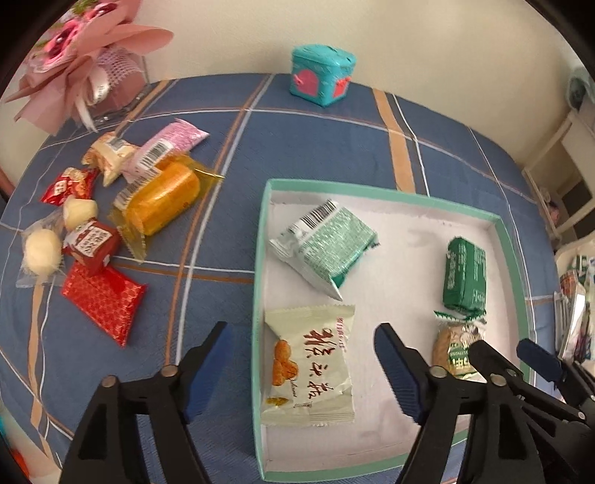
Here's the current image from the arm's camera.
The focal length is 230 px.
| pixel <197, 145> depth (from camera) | 241 millimeters |
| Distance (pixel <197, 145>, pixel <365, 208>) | 206 millimeters |
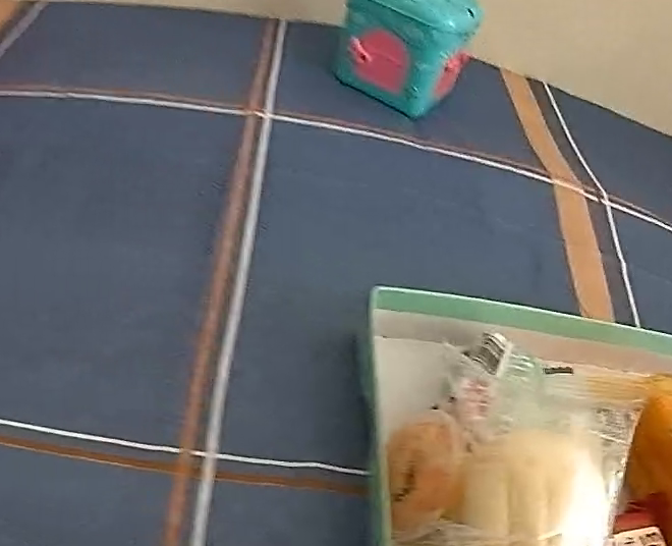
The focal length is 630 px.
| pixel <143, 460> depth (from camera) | 222 millimeters |
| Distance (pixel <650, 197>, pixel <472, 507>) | 368 millimeters |
